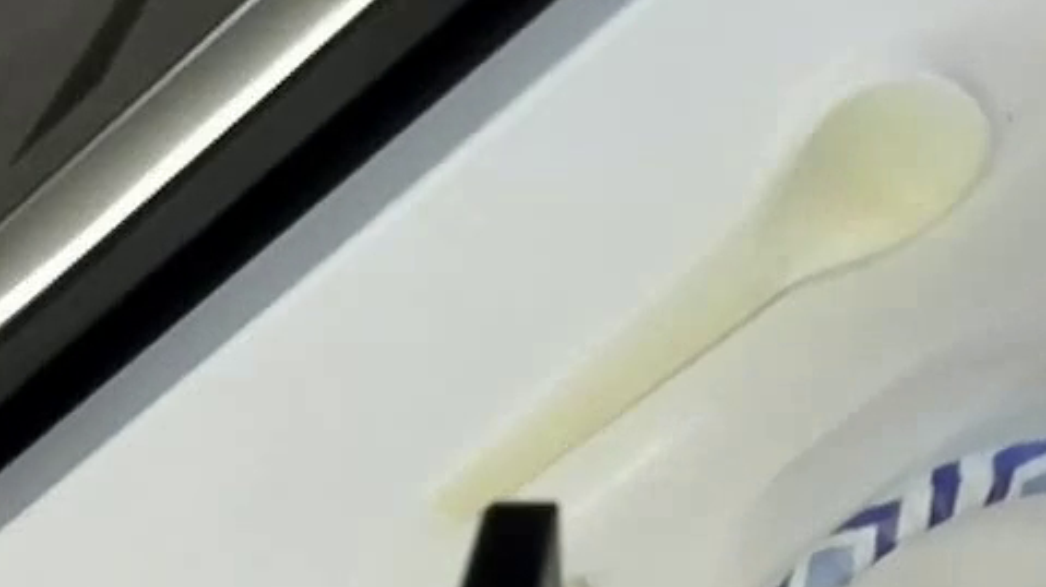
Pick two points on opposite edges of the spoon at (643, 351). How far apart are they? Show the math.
True size: about 14.9 cm
Edge pixels: (444, 507), (971, 97)
Apparent size = sqrt((971 - 444)^2 + (507 - 97)^2) = 668 px
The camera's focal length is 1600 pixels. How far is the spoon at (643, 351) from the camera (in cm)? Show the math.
Distance = focal length * true size / apparent size = 1600 * 14.9 / 668 = 35.7 cm
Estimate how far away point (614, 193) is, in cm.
33.9
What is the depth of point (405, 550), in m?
0.37
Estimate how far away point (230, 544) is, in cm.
36.5
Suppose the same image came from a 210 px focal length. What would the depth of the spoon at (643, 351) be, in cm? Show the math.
Distance = focal length * true size / apparent size = 210 * 14.9 / 668 = 4.7 cm
